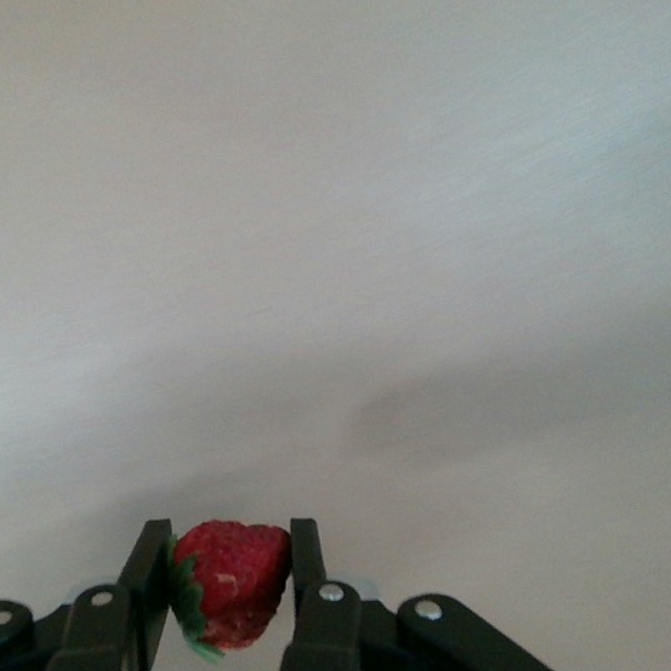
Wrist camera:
Please tell me the depth of the small red strawberry as seen from the camera.
About 13.9 centimeters from the camera.
the small red strawberry, width
That'd be about 2.9 centimeters.
